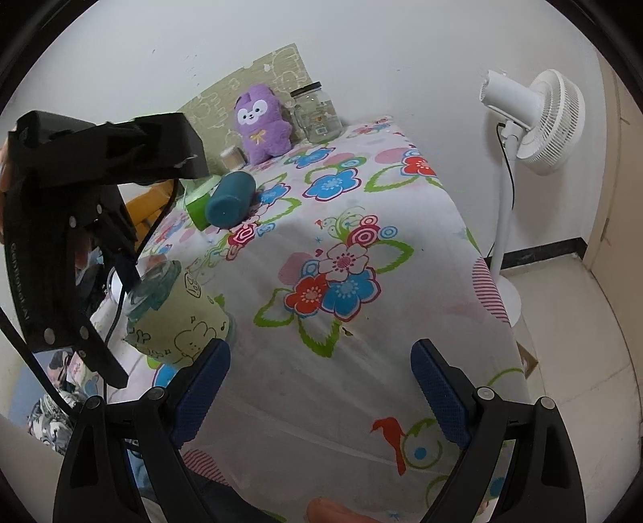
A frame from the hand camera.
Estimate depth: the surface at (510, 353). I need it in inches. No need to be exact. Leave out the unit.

4

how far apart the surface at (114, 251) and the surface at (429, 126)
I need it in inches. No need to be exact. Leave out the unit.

29

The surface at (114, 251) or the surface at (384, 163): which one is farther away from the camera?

surface at (384, 163)

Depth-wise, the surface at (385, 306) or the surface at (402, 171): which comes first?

surface at (385, 306)

